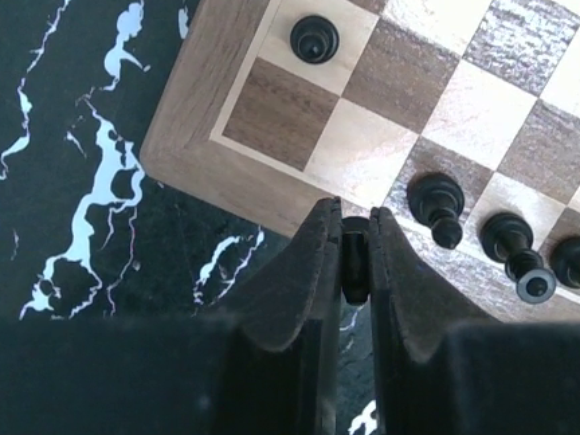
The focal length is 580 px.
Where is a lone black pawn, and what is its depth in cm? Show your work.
Pixel: (313, 36)
Edge pixels: (290, 39), (339, 39)
Apparent span = 339 - 290 = 49 px
True span ≈ 1.5 cm
Distance from the camera = focal length × true span / apparent span = 580 × 1.5 / 49 = 17.8 cm
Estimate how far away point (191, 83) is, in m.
0.193
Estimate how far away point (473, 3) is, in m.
0.189
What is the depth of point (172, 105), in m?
0.195
